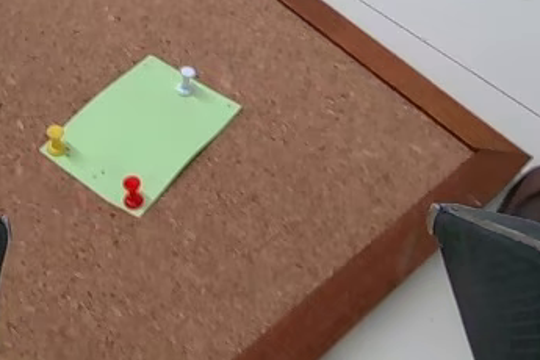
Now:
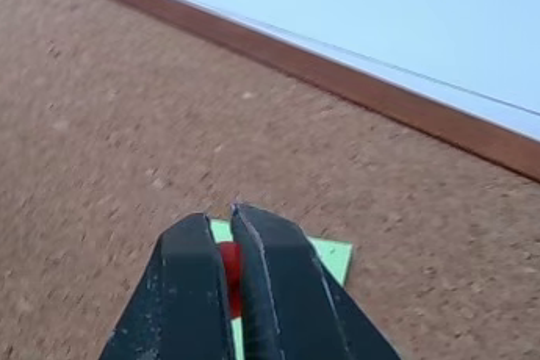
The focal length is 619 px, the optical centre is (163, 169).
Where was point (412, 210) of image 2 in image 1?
[274, 65]
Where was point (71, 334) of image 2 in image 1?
[40, 102]
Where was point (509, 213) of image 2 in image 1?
[333, 78]
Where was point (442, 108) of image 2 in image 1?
[318, 2]
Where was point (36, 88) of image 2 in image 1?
out of view
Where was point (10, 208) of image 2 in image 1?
[4, 17]
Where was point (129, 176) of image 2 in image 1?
[91, 9]
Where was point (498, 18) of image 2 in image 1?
out of view
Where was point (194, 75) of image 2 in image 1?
out of view
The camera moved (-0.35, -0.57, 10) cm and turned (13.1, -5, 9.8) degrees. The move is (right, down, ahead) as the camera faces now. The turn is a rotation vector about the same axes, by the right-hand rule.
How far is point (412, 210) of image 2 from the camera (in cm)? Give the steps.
In image 1: (274, 65)
Lens distortion: small
Without the rotation = (274, 65) rotated by (-13.1, 5, -9.8) degrees = (321, 184)
Disparity in x = 321 - 412 = -91 px
Pixels from centre = 321 - 163 = 158 px
Depth = (focal length * move right - pixels from centre * move ahead) / disparity = (619 * (-0.35) - 158 * 10) / (-91) = (-216.65 - 1580) / (-91) = -1796.65 / (-91) = 19.7 cm
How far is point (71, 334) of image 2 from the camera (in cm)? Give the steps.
In image 1: (40, 102)
Lens distortion: small
Without the rotation = (40, 102) rotated by (-13.1, 5, -9.8) degrees = (97, 261)
Disparity in y = 261 - 334 = -73 px
Pixels from centre = 261 - 169 = 92 px
Depth = (focal length * move down - pixels from centre * move ahead) / disparity = (619 * (-0.57) - 92 * 10) / (-73) = (-352.83 - 920) / (-73) = -1272.83 / (-73) = 17.4 cm
